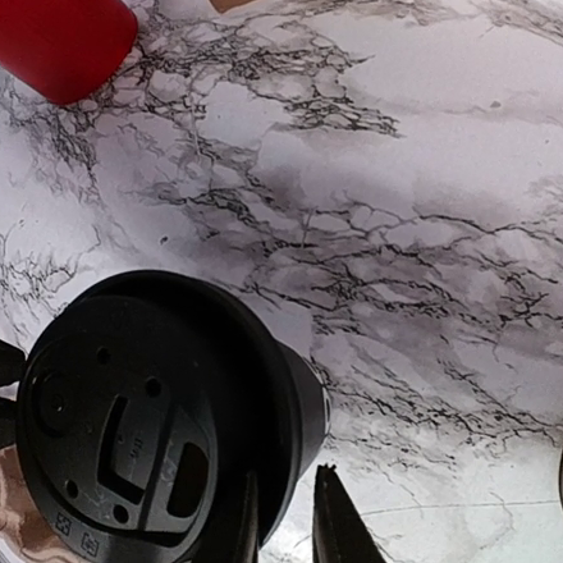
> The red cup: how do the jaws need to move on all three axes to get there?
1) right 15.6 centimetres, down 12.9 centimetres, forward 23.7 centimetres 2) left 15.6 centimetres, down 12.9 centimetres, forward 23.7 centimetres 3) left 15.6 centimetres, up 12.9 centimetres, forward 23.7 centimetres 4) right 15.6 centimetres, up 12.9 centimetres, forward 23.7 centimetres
3) left 15.6 centimetres, up 12.9 centimetres, forward 23.7 centimetres
